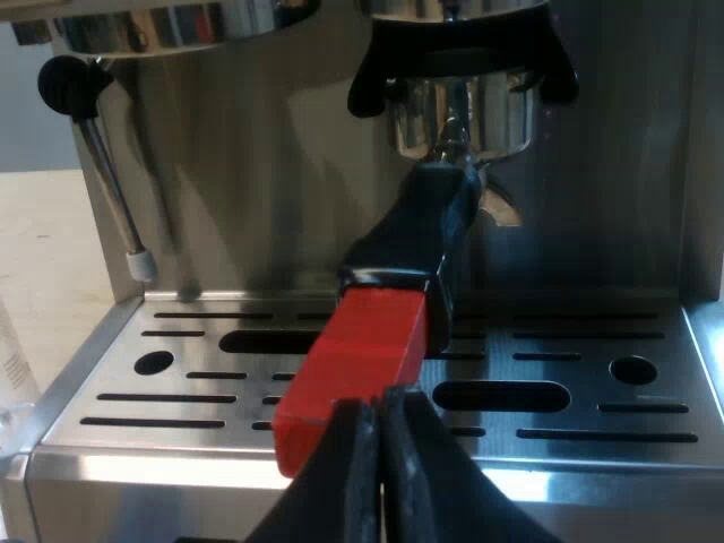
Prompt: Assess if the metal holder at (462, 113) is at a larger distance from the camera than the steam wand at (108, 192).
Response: no

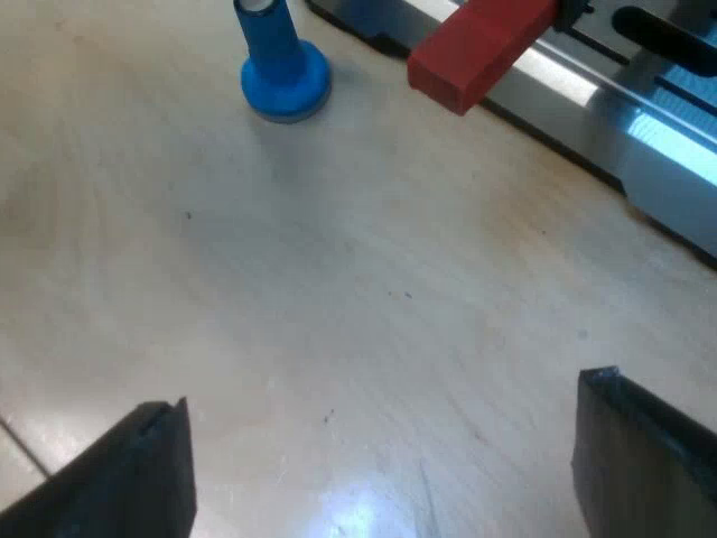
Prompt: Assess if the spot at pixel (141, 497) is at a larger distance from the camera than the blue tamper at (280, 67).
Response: no

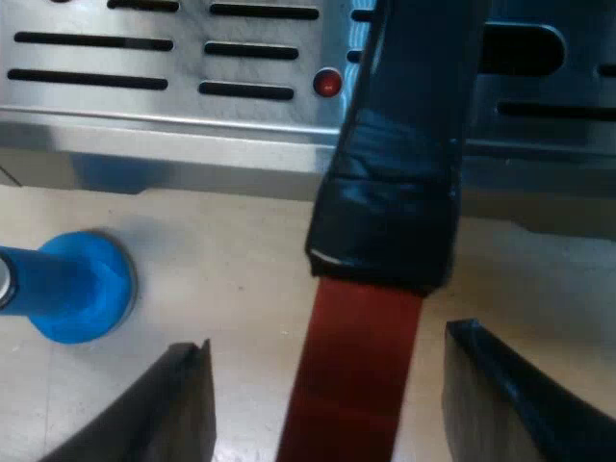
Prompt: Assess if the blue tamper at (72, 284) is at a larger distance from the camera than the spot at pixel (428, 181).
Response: yes

